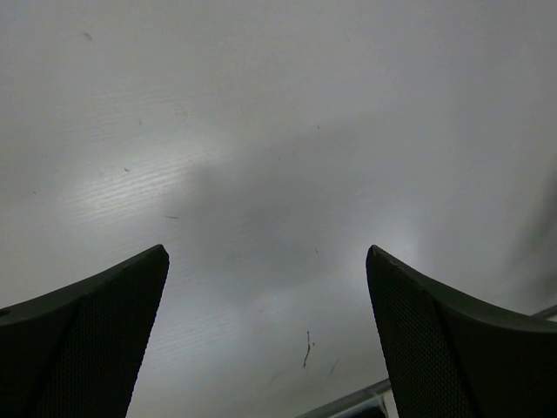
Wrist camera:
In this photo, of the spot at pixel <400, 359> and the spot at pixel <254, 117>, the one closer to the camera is the spot at pixel <400, 359>.
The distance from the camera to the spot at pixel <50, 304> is 8.3 cm.
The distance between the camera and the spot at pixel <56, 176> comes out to 29.5 cm.
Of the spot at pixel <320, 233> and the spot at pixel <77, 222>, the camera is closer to the spot at pixel <77, 222>.
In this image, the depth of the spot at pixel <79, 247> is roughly 30.3 cm.
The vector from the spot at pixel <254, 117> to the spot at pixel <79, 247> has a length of 19.8 cm.
